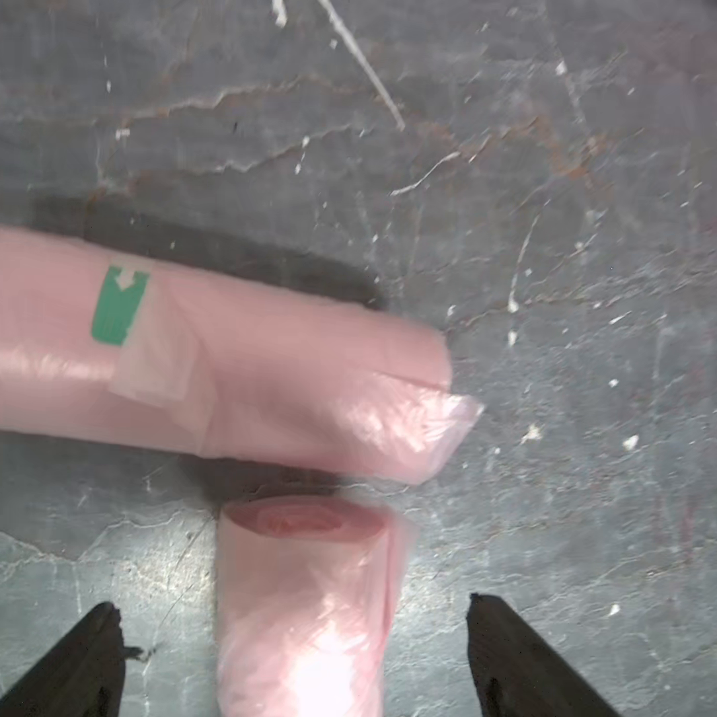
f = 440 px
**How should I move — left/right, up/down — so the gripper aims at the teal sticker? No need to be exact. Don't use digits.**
Four centimetres left; six centimetres up

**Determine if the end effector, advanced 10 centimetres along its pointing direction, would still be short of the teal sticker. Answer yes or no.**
No

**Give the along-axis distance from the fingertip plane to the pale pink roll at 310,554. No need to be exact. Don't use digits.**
Three centimetres

